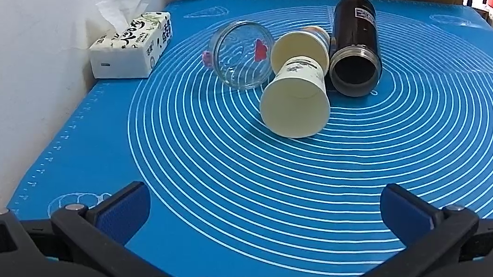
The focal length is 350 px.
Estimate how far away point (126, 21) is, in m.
0.489
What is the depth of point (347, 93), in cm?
41.2
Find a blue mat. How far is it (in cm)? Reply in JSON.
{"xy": [430, 153], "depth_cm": 33.4}
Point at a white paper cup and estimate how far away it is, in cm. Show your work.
Location: (297, 101)
Edges: (260, 101), (326, 94)
Apparent span = √((326 − 260)² + (101 − 94)²) = 66 px
Actual span ≈ 6.6 cm
Depth = focal length × actual span ÷ apparent span = 350 × 6.6 ÷ 66 = 35.0 cm
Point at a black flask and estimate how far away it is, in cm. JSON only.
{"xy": [354, 54], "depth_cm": 38.6}
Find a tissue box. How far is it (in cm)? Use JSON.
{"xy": [130, 45], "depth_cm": 45.3}
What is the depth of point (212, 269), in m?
0.243
